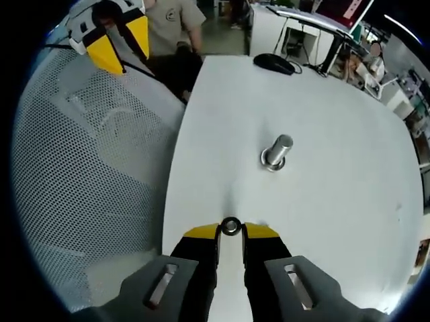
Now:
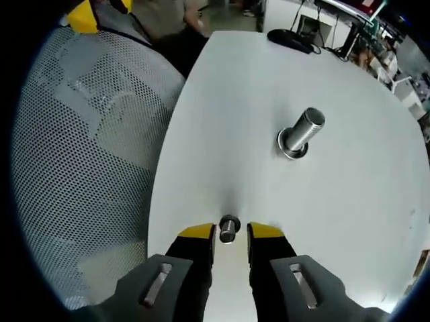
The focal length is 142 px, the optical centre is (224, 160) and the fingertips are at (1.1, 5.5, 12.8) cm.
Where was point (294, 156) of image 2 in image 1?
[274, 169]
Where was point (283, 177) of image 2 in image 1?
[267, 185]
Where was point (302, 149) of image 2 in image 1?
[280, 163]
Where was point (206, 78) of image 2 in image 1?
[203, 106]
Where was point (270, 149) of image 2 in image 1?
[256, 163]
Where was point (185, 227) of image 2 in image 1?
[191, 228]
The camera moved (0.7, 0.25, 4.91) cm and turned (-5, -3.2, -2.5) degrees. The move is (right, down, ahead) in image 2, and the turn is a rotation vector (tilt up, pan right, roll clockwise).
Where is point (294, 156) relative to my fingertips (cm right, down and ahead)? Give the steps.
Same point in image 1: (274, 169)
Lens distortion: too large to triangulate
Depth ~ 13.3 cm
Right of the camera ~ 7.2 cm
Down from the camera ~ -0.4 cm
From the fingertips = (right, down, depth) - fingertips = (7.2, -0.4, 13.3) - (1.1, 5.5, 12.8) = (6.1, -5.9, 0.5) cm
Between the fingers? no
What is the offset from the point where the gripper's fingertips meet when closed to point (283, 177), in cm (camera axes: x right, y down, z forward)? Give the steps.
Same point in image 1: (267, 185)
Lens distortion: small
Corrected for the turn = (267, 185) rotated by (5, 3.2, 2.5) degrees = (274, 175)
Shift in x = 274 - 283 = -9 px, too small to triangulate
Depth ~ 14.2 cm
Right of the camera ~ 6.2 cm
Down from the camera ~ 1.8 cm
From the fingertips = (right, down, depth) - fingertips = (6.2, 1.8, 14.2) - (1.1, 5.5, 12.8) = (5.1, -3.7, 1.4) cm
Between the fingers? no
